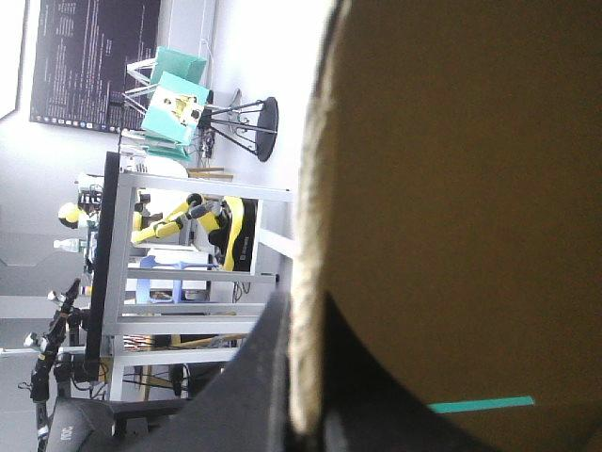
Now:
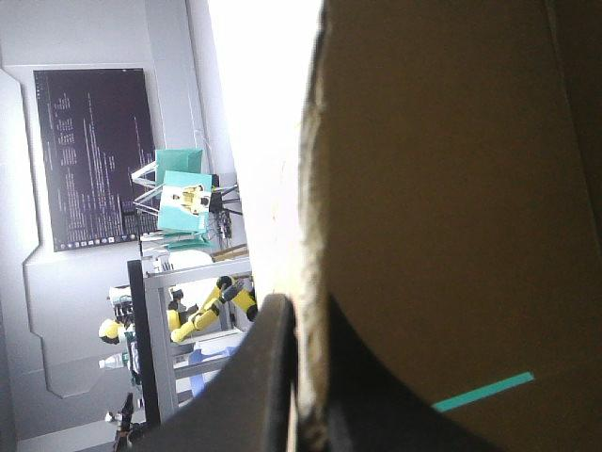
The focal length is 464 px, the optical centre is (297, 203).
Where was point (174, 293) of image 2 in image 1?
[142, 196]
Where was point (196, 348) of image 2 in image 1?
[149, 254]
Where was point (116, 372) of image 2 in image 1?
[68, 255]
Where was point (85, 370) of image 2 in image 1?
[36, 245]
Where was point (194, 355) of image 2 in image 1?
[146, 260]
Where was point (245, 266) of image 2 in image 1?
[217, 190]
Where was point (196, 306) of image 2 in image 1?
[161, 214]
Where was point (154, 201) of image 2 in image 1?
[143, 100]
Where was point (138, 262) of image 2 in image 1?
[118, 155]
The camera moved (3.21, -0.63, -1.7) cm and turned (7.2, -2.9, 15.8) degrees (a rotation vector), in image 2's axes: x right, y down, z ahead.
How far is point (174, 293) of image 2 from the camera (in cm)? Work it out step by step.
In image 1: (142, 196)
Lens distortion: small
Without the rotation = (142, 196) rotated by (-7.2, 2.9, -15.8) degrees = (178, 293)
Disparity in x = 178 - 174 = 4 px, too small to triangulate
Depth by eye: about 348.6 cm
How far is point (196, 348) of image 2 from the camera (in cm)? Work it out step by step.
In image 1: (149, 254)
Lens distortion: small
Without the rotation = (149, 254) rotated by (-7.2, 2.9, -15.8) degrees = (198, 348)
Disparity in x = 198 - 196 = 2 px, too small to triangulate
Depth by eye: about 366.0 cm
